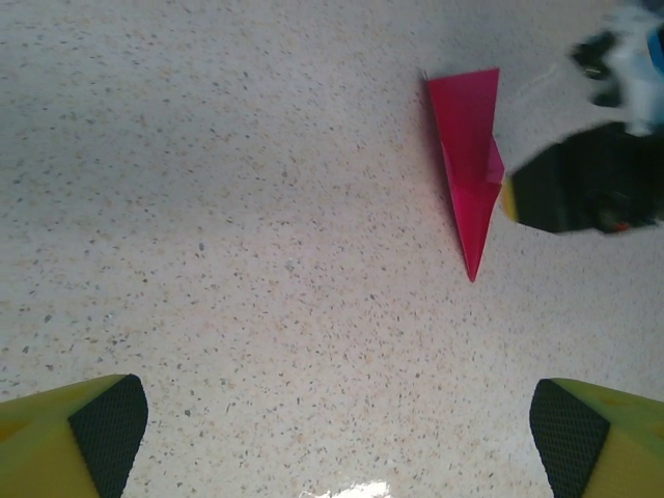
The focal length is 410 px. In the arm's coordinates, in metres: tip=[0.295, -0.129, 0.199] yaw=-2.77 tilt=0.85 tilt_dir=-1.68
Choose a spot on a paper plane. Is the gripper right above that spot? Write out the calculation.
Paper plane: at (464, 98)
Where the gripper would land: (198, 368)
Error right in the picture ≈ 0.215 m
Error up in the picture ≈ 0.246 m
Picture right, in the arm's axes = (cos(yaw), sin(yaw)) = (cos(-2.77), sin(-2.77)) = (-0.932, -0.363)
Picture up, in the arm's axes = (-sin(yaw), cos(yaw)) = (0.363, -0.932)
Move = error right × picture right + error up × picture up = 0.215 × (-0.932, -0.363) + 0.246 × (0.363, -0.932) = (-0.111, -0.307) m
Goal = tip + move = (0.295, -0.129) + (-0.111, -0.307) = (0.184, -0.436) m
Distance to move = √((-0.111)² + (-0.307)²) = 0.326 m
Lined up (within 0.02 m)? 0.326 ≥ 0.02, so no
